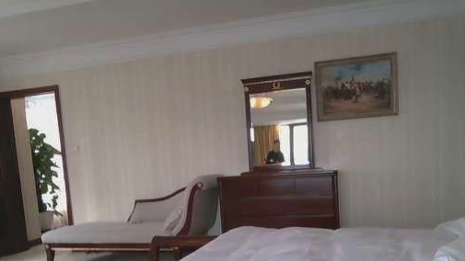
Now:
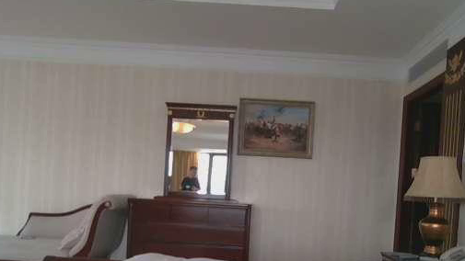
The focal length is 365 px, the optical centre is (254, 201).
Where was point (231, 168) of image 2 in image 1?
[313, 136]
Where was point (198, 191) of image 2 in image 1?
[282, 163]
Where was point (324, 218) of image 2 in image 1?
[418, 176]
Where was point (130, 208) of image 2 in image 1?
[220, 186]
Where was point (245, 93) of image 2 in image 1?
[319, 56]
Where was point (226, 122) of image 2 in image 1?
[303, 90]
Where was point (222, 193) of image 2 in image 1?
[306, 162]
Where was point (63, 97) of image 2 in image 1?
[149, 91]
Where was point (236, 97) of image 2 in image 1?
[310, 62]
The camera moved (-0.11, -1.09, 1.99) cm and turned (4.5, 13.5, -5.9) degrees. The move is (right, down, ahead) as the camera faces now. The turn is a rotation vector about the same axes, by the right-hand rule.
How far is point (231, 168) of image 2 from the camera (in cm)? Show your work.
Match in image 1: (313, 136)
Lens distortion: small
Corrected for the turn = (313, 136) rotated by (-4.5, -13.5, 5.9) degrees = (231, 168)
Shift in x = 231 - 231 = 0 px, too small to triangulate
Depth by eye ~ 385.5 cm
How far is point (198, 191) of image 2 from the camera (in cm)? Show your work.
Match in image 1: (282, 163)
Lens distortion: small
Corrected for the turn = (282, 163) rotated by (-4.5, -13.5, 5.9) degrees = (198, 190)
Shift in y = 190 - 191 = -1 px, too small to triangulate
Depth by eye ~ 384.7 cm
